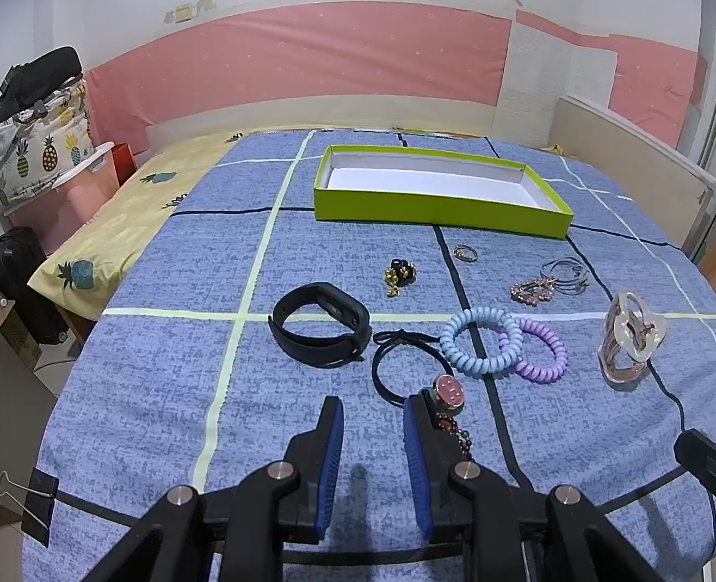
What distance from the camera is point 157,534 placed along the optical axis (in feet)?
0.159

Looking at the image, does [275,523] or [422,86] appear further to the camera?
[422,86]

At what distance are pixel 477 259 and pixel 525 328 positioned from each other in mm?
86

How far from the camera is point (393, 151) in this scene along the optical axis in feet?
1.383

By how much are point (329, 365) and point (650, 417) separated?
0.233 m

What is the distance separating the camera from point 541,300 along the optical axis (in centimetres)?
24.8

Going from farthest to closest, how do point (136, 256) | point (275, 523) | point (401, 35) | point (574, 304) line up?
point (401, 35) → point (136, 256) → point (574, 304) → point (275, 523)

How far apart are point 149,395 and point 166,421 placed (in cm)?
2.5

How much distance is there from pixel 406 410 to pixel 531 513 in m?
0.058

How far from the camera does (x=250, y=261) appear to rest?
276 millimetres

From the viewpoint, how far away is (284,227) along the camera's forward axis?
1.036 ft

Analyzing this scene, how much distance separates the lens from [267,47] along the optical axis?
1159 mm

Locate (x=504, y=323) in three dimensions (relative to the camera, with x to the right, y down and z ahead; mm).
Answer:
(97, 20, 208)

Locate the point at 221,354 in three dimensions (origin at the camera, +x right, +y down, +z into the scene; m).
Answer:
(-0.090, 0.040, 0.203)

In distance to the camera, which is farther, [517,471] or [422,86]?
[422,86]

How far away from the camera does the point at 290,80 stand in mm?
1277

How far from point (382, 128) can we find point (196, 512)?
5.292 feet

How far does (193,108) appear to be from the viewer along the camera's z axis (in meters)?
1.320

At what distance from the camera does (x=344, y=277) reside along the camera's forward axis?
0.260 meters

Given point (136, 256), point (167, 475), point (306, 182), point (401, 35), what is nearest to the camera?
point (167, 475)

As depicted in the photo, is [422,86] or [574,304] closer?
[574,304]

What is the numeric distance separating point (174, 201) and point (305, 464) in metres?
1.100

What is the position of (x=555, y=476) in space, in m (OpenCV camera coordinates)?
(0.106, 0.098, 0.136)
